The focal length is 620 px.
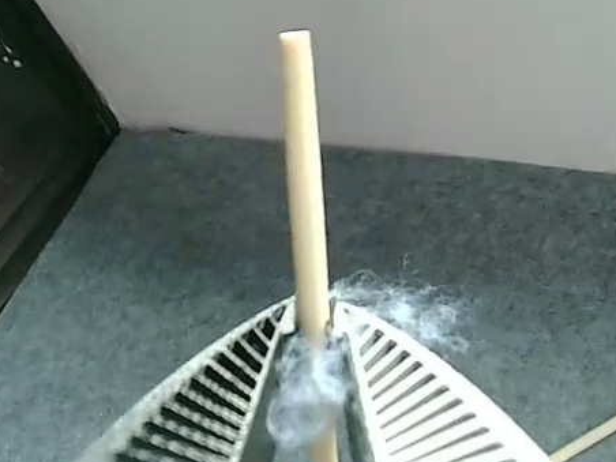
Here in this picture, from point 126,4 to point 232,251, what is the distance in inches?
7.49

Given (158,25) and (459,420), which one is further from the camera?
(158,25)

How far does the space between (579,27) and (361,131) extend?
16.8 cm

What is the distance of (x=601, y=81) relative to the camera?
0.357 meters

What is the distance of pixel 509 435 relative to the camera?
9.1cm

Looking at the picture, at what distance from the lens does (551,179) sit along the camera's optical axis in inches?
15.71

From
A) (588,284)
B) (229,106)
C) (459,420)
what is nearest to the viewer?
(459,420)

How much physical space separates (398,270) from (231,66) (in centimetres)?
19.9

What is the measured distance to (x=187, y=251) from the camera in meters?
0.434

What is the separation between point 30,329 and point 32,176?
0.125 meters

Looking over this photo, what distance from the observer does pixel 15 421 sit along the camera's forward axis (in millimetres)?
388

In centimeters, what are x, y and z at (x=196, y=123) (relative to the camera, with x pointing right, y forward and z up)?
(-9.2, 51.4, 8.9)

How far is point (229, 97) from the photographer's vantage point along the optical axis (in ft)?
1.575

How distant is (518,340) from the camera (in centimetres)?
34.3

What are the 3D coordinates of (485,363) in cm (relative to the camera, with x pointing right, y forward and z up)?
(9.7, 33.9, -7.2)

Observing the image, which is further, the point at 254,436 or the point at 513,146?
the point at 513,146

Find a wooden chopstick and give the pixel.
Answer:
(303, 165)

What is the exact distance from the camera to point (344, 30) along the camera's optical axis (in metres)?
0.390
